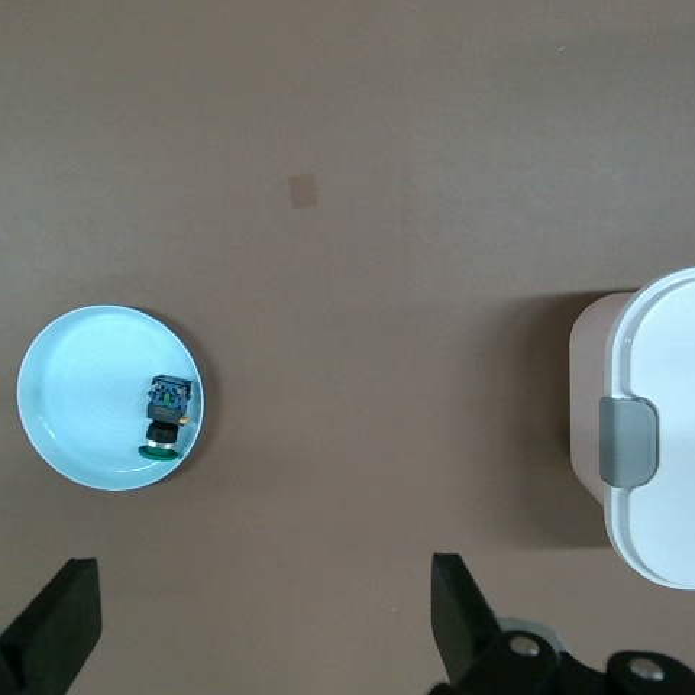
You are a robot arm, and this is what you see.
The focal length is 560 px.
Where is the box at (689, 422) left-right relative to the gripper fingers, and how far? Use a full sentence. The lateral shift required before the jaws line up with the box at (689, 422) is 27.6 cm right.
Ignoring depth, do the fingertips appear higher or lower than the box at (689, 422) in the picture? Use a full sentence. In the picture, the fingertips appear lower than the box at (689, 422).
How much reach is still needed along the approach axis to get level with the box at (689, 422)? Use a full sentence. The forward distance from the fingertips along the gripper's pointing direction to the box at (689, 422) is 22.1 cm.
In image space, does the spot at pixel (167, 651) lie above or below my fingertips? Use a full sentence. In the picture, the spot at pixel (167, 651) is below the fingertips.
